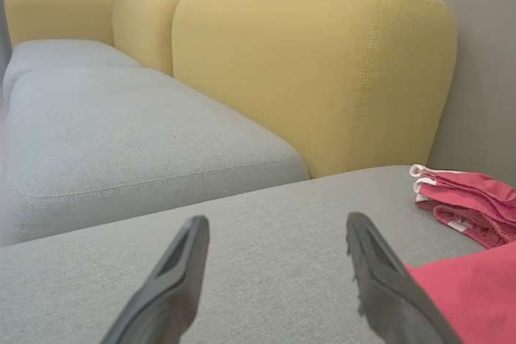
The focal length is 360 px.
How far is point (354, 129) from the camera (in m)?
0.732
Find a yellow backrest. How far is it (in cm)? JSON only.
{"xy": [325, 57], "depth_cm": 73.7}
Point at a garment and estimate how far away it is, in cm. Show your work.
Pixel: (474, 203)
Endpoints: (469, 236), (499, 182)
Apparent span = sqrt((499 - 469)^2 + (236 - 182)^2) = 62 px
Physical span: about 7.1 cm
Depth = focal length * physical span / apparent span = 360 * 7.1 / 62 = 41.2 cm
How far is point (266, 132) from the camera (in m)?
0.834
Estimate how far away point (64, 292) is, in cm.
28.7
